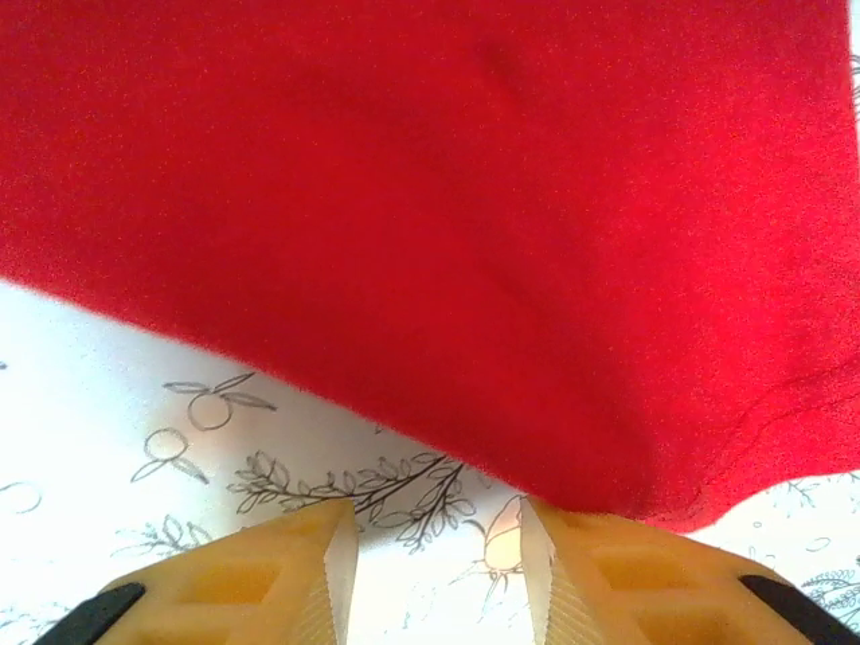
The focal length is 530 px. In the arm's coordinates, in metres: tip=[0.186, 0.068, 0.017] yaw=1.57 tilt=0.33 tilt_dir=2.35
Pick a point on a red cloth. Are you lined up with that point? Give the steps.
Red cloth: pixel (544, 235)
Where the gripper would land: (428, 496)
Offset right in the image ≈ 0.021 m
Offset up in the image ≈ 0.050 m
Image right, in the arm's axes = (cos(yaw), sin(yaw)) = (cos(1.57), sin(1.57)) = (0.001, 1.000)
Image up, in the arm's axes = (-sin(yaw), cos(yaw)) = (-1.000, 0.001)
Move = offset right × image right + offset up × image up = 0.021 × (0.001, 1.000) + 0.050 × (-1.000, 0.001) = (-0.050, 0.021) m
New position = tip + move = (0.186, 0.068) + (-0.050, 0.021) = (0.136, 0.089) m
Distance to move = √((-0.050)² + 0.021²) = 0.054 m
Lined up (within 0.02 m)? 0.054 ≥ 0.02, so no
